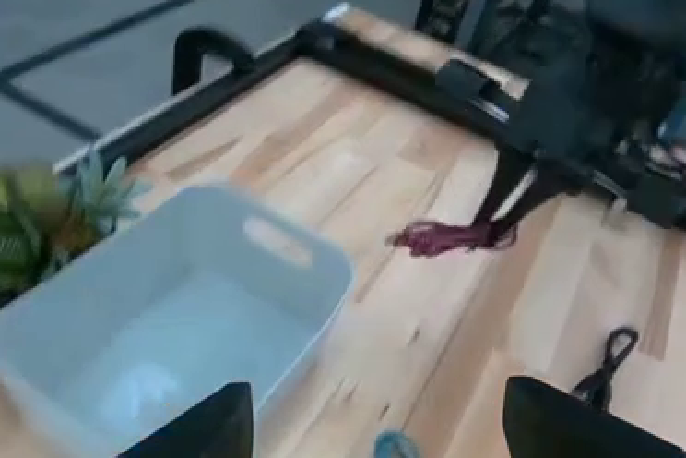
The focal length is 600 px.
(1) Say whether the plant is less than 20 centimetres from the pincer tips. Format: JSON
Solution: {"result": false}
